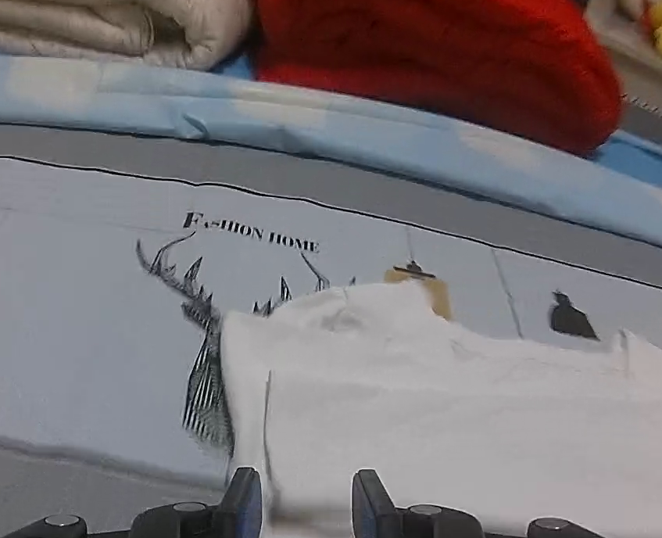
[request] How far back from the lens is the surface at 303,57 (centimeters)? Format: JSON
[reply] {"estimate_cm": 78.3}
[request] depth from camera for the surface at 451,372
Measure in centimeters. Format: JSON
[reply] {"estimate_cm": 44.0}
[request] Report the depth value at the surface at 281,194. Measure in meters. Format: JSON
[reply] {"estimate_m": 0.583}
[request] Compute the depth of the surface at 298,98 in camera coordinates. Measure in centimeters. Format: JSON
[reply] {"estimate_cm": 72.5}
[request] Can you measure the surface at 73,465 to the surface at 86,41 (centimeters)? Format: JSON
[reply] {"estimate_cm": 62.9}
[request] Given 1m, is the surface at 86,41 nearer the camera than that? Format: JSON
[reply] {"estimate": true}
